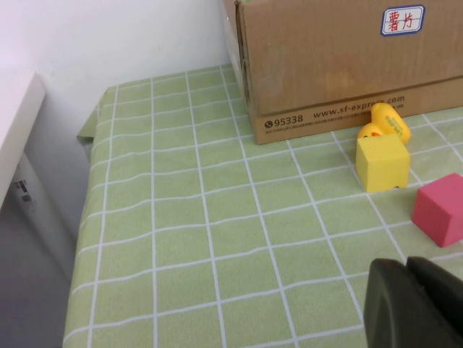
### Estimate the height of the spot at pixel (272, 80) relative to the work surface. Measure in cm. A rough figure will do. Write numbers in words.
eight centimetres

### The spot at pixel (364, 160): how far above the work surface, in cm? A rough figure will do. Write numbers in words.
three centimetres

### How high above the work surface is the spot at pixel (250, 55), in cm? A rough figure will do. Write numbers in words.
eleven centimetres

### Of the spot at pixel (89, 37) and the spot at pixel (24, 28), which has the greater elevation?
the spot at pixel (24, 28)

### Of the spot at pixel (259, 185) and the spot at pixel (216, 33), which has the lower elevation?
the spot at pixel (259, 185)

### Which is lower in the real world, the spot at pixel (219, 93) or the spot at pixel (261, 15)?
the spot at pixel (219, 93)

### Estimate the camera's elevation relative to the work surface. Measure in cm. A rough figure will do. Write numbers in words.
twenty-nine centimetres

